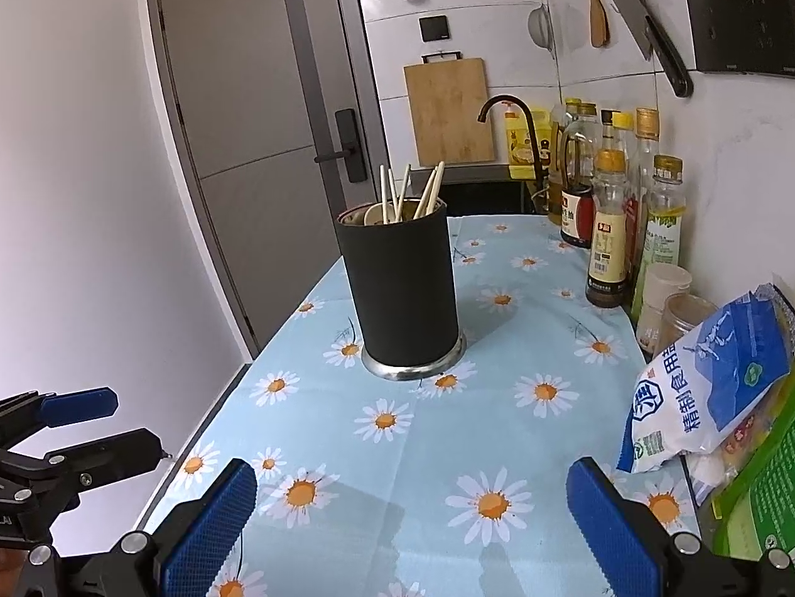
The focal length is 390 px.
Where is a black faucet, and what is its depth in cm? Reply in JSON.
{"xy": [537, 159], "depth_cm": 98.7}
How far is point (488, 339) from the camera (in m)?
0.44
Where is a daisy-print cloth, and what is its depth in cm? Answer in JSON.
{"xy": [411, 579], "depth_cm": 23.1}
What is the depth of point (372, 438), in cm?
34.5
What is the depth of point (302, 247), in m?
1.53
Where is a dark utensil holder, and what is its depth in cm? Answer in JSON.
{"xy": [400, 278], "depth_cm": 34.6}
